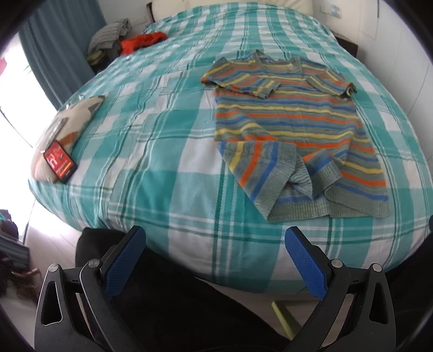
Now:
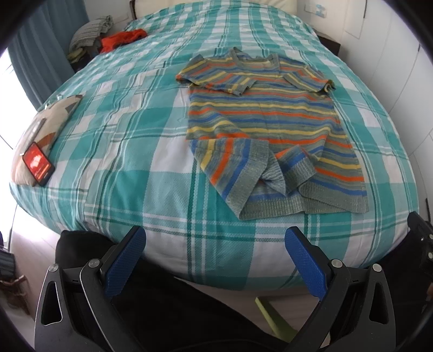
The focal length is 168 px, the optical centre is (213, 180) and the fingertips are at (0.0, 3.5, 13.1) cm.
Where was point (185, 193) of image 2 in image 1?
[214, 194]
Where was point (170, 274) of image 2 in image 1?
[192, 275]
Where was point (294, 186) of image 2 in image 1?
[320, 189]
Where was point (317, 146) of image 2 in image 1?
[341, 150]
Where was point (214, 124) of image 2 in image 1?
[242, 127]
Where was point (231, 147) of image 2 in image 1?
[260, 150]
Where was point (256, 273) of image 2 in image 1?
[279, 276]
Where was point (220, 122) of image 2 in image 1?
[247, 125]
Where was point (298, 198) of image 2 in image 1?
[323, 201]
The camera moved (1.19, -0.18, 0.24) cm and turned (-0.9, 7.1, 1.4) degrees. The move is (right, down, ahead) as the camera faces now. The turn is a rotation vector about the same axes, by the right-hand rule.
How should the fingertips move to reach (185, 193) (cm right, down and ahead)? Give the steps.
In image 1: (214, 194)
Lens distortion: small
Without the rotation = (214, 194) rotated by (0.9, -7.1, -1.4) degrees = (193, 192)
Parallax in x = 193 - 185 = 8 px, too small to triangulate
Depth by eye ~ 25.0 cm
Right of the camera ~ -4.2 cm
Down from the camera ~ 2.1 cm
Offset = (right, down, depth) - fingertips = (-4.2, 2.1, 25.0) - (0.0, 3.5, 13.1) = (-4.2, -1.4, 11.9) cm
Is that point where the fingertips would close? no
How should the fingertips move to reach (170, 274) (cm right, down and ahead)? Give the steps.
In image 1: (192, 275)
Lens distortion: too large to triangulate
Depth by eye ~ 24.5 cm
Right of the camera ~ -7.4 cm
Down from the camera ~ 16.0 cm
Offset = (right, down, depth) - fingertips = (-7.4, 16.0, 24.5) - (0.0, 3.5, 13.1) = (-7.4, 12.5, 11.4) cm
Is that point where the fingertips would close? no
